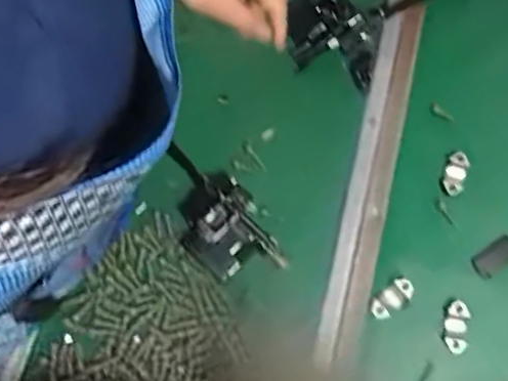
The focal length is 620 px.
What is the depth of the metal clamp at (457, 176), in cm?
61.2
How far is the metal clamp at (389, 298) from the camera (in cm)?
57.2
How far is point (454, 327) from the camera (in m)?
0.555
